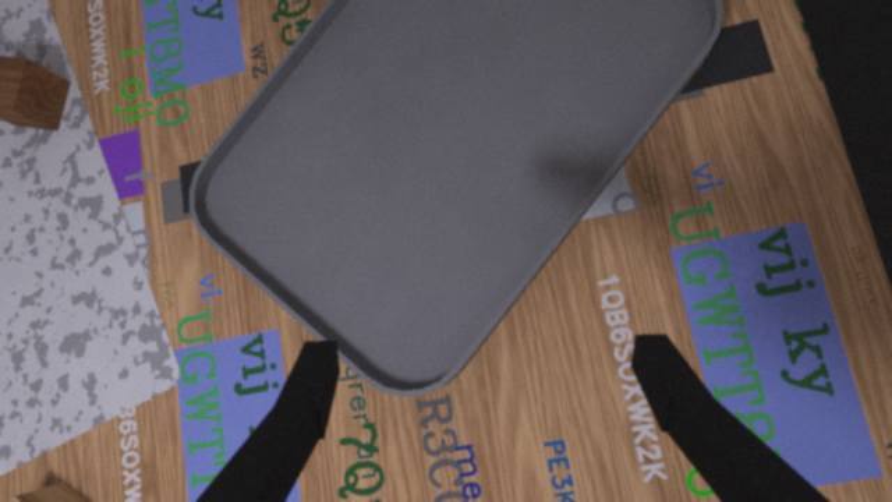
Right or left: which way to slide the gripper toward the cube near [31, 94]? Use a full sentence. In this image, the cube near [31, 94] sits on the gripper's left.
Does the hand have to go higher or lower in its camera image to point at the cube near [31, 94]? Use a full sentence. In this camera frame, the fingers aim at the cube near [31, 94] once they move up.
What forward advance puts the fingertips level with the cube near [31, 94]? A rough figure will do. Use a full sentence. The approach-axis offset between the TCP and the cube near [31, 94] is 0.23 m.
